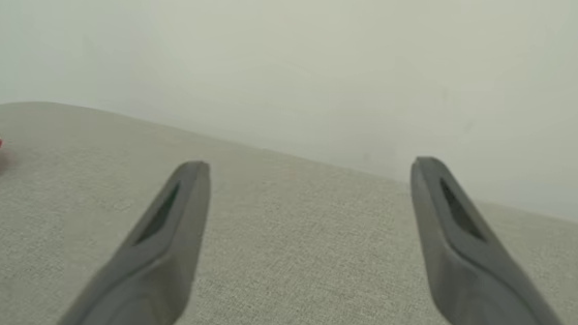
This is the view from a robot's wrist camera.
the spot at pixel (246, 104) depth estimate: 68 cm.
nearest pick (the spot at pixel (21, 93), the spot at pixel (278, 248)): The spot at pixel (278, 248).
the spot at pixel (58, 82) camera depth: 84 cm.
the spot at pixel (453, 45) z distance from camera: 53 cm.
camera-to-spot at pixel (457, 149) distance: 58 cm.
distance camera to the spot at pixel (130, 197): 40 cm.
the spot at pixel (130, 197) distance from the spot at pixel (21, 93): 62 cm.
